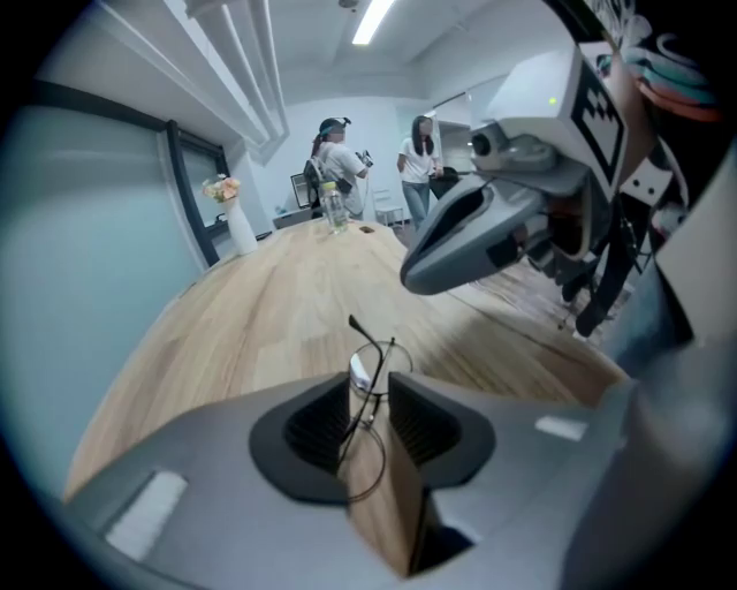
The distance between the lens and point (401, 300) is 217 mm.
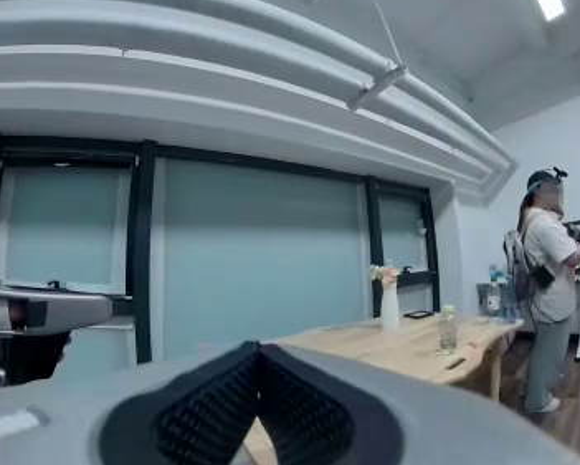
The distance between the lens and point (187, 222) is 1363 mm.
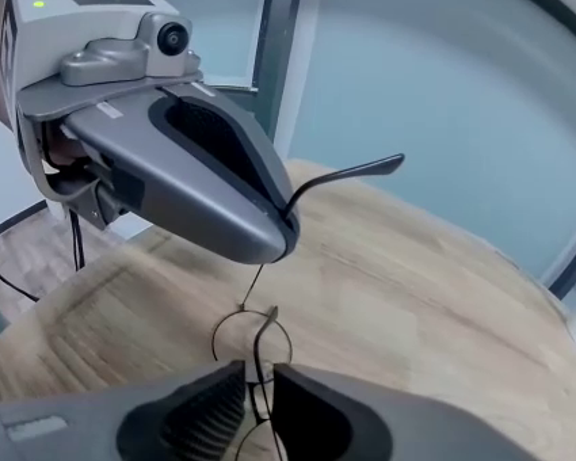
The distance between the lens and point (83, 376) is 66 mm.
